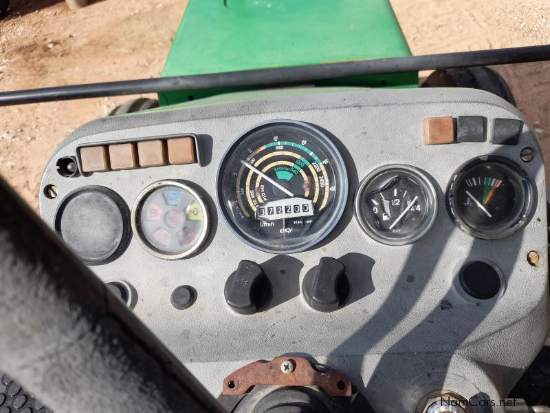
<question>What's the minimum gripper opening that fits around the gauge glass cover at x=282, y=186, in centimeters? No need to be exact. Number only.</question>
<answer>10</answer>
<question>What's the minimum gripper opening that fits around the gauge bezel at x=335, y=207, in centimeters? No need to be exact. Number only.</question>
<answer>10</answer>
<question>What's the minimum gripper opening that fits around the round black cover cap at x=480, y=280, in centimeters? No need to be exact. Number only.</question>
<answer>3</answer>
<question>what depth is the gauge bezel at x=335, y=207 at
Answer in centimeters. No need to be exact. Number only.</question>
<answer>54</answer>
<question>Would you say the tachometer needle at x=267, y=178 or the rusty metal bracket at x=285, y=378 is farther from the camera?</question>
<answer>tachometer needle</answer>
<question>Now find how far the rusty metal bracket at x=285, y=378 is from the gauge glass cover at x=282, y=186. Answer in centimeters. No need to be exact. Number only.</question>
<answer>15</answer>
